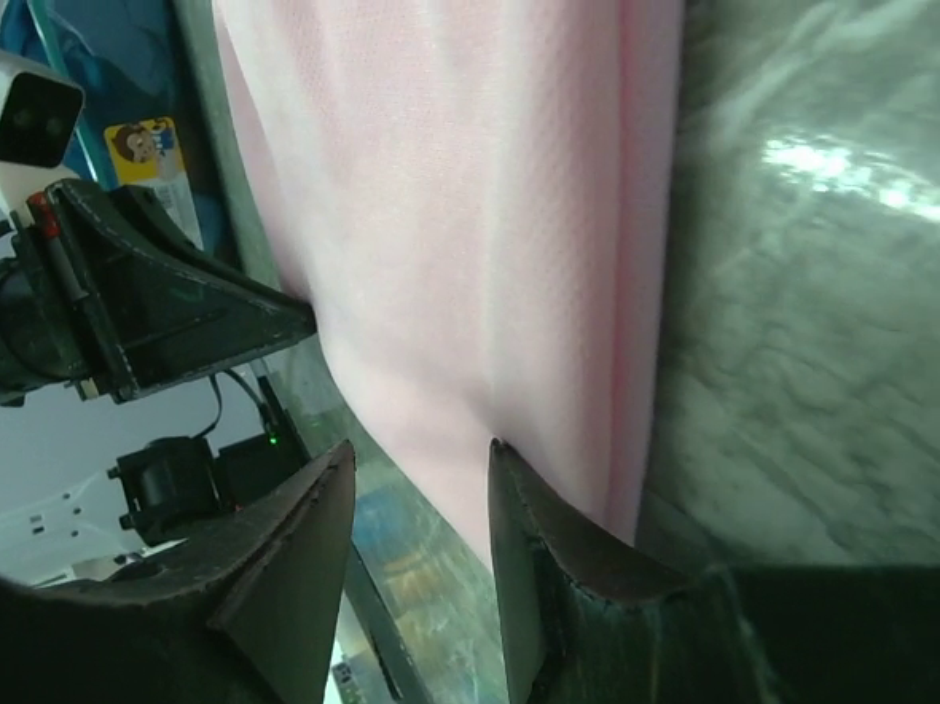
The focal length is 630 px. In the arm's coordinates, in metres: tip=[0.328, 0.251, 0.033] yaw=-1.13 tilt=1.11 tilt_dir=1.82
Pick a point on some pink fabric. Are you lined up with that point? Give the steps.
Pink fabric: pixel (456, 160)
Where the gripper would land if lowered straight down: (472, 438)
Offset right in the image ≈ -0.011 m
Offset up in the image ≈ 0.065 m
Image right, in the arm's axes = (cos(yaw), sin(yaw)) = (cos(-1.13), sin(-1.13)) = (0.427, -0.904)
Image up, in the arm's axes = (-sin(yaw), cos(yaw)) = (0.904, 0.427)
Move = offset right * image right + offset up * image up = -0.011 * (0.427, -0.904) + 0.065 * (0.904, 0.427) = (0.054, 0.038) m
Target = tip + move = (0.328, 0.251) + (0.054, 0.038) = (0.382, 0.289) m
Distance to move = sqrt(0.054^2 + 0.038^2) = 0.066 m
Lined up (within 0.02 m)? 0.066 >= 0.02, so no
